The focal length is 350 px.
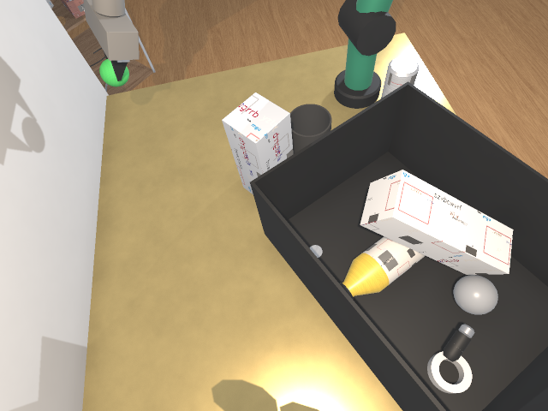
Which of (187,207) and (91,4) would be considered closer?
(91,4)

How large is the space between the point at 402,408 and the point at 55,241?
0.560 meters

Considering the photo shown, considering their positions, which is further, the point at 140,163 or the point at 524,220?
the point at 140,163

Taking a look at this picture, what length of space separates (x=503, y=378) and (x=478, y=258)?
0.575 ft

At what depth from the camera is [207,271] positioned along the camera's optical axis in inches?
23.73

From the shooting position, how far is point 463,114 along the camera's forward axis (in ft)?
5.011

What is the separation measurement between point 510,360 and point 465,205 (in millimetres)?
232

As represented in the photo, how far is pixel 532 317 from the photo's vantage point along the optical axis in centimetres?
51.5

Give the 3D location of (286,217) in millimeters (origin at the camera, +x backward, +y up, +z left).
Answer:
(-621, -21, -22)

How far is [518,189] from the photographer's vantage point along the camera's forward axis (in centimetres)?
47.9

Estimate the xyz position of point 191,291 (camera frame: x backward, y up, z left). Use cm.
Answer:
(-58.8, -14.6, 14.0)

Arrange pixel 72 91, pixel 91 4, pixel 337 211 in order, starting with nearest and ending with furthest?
pixel 91 4, pixel 337 211, pixel 72 91

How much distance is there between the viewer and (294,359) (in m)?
0.521

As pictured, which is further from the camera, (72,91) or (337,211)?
(72,91)

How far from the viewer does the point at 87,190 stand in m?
0.667

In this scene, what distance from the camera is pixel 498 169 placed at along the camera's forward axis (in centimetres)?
48.9

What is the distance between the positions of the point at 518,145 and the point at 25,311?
168.1 centimetres

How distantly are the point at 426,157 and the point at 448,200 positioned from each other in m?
0.161

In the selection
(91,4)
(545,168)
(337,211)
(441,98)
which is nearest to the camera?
(91,4)

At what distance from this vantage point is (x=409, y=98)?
0.556 meters

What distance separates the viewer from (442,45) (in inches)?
69.12

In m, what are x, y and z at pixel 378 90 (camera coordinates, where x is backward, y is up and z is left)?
(-0.731, 0.242, -0.219)

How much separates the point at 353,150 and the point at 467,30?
66.42 inches
